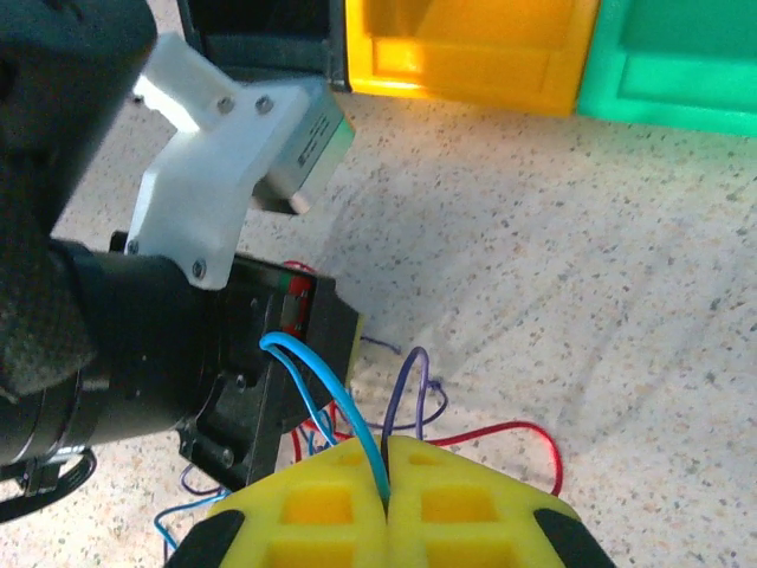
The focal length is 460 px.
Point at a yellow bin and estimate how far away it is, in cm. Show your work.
Pixel: (513, 53)
Opposite edges: (348, 57), (586, 57)
Size in the image = 586 − 348 = 238 px
Real size ≈ 12.0 cm
Distance = focal length × real size / size in the image = 460 × 12.0 / 238 = 23.2 cm
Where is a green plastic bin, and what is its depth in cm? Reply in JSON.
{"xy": [671, 62], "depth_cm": 19.0}
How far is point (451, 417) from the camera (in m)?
0.216
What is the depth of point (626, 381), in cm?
19.8
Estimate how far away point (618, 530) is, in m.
0.182
